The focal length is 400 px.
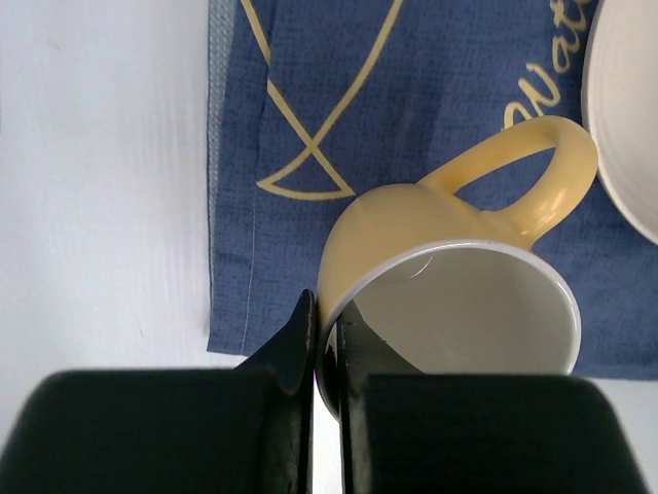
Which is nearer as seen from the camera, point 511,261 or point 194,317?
point 511,261

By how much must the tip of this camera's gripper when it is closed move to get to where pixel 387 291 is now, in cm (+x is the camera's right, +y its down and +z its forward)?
(2.7, 0.2, 3.9)

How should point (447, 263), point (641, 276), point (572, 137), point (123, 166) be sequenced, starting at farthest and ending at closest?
point (641, 276), point (123, 166), point (447, 263), point (572, 137)

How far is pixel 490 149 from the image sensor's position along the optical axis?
122mm

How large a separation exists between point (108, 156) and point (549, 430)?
8.62 inches

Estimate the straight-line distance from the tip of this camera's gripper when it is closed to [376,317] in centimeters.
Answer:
3.6

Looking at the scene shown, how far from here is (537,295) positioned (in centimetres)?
13.0

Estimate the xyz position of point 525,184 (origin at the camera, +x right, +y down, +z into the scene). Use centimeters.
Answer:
(9.8, -3.3, 20.4)

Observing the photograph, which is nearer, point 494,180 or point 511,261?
point 511,261

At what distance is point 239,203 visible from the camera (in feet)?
0.672

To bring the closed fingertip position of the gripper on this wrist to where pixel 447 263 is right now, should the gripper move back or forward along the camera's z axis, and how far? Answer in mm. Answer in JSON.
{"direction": "forward", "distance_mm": 30}

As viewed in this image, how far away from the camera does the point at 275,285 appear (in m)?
0.222

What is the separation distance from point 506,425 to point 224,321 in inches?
8.43

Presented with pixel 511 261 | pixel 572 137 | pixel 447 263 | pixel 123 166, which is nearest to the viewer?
pixel 572 137

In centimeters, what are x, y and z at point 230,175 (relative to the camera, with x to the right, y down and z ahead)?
(-5.0, -3.7, 19.9)

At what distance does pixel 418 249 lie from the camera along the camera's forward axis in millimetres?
105

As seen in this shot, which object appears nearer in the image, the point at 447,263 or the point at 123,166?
the point at 447,263

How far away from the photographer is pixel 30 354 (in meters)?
0.241

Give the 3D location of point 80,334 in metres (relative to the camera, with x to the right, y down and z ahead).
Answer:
(-0.150, 0.050, 0.237)

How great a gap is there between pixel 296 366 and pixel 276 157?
0.137m

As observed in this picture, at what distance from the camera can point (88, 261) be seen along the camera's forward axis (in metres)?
0.219

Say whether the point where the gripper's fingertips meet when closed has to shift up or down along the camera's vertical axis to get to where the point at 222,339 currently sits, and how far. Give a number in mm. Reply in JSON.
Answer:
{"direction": "down", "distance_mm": 34}

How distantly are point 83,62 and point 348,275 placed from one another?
16.4cm

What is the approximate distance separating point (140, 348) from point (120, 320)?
0.069 ft

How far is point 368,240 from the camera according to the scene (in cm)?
12.3

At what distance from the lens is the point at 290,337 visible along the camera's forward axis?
9.9cm

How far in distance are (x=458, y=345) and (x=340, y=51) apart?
0.136 metres
